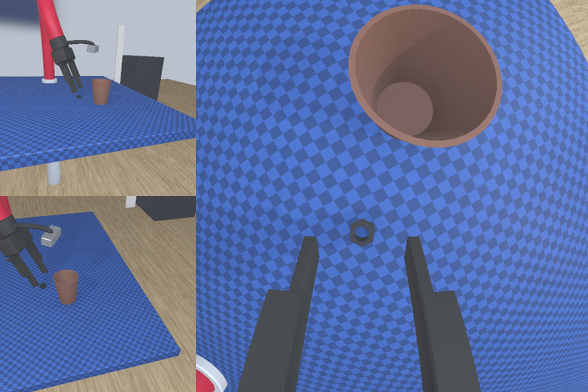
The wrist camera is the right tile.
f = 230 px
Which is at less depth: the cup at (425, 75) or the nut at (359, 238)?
The cup.

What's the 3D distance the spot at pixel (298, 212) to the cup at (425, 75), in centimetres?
15.0 centimetres.

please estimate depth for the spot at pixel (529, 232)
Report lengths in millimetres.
207 millimetres.

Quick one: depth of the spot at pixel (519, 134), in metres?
0.191 metres.

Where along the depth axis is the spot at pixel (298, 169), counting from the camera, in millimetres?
180 millimetres.

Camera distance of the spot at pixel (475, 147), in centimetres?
18.9 centimetres.

